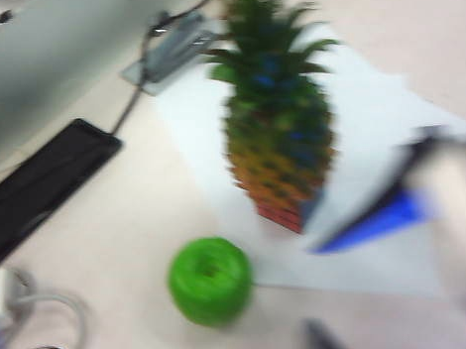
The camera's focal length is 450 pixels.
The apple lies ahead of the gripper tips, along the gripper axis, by two hundred twenty-five millimetres.
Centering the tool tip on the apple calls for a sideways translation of twenty-six millimetres to the right.
